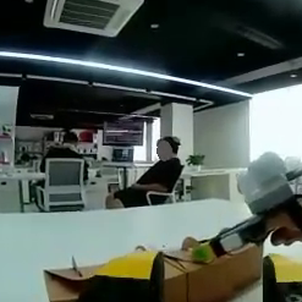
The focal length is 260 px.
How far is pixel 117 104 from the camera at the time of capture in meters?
6.256

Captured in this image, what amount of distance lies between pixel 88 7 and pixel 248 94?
4033mm

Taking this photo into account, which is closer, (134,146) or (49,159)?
(49,159)

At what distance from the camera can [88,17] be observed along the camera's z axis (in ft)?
7.889

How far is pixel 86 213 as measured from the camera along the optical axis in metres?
1.108

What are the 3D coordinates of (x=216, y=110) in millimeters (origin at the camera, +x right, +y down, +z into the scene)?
(1539, -947, 5858)

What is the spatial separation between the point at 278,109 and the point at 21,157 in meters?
5.774

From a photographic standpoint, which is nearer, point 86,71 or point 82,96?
point 86,71

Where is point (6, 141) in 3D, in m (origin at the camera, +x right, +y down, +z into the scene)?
(-2.199, -0.114, 3.448)

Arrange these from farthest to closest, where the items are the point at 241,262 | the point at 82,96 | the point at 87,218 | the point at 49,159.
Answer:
1. the point at 82,96
2. the point at 49,159
3. the point at 87,218
4. the point at 241,262

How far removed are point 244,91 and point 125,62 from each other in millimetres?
2594

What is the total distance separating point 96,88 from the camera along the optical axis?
5468 millimetres

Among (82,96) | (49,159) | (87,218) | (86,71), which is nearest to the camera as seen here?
(87,218)

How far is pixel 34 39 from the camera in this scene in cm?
320.6

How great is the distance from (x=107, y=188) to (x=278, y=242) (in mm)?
3083

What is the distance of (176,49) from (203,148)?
9.590ft

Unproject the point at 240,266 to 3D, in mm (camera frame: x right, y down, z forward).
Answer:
(149, 207, 405)

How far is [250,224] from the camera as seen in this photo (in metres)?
0.323

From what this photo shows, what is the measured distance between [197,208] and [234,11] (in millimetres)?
2509

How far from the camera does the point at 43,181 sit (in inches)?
102.17

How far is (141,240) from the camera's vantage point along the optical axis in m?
0.751

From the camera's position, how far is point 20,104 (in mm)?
5628

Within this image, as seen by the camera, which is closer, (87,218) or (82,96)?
(87,218)
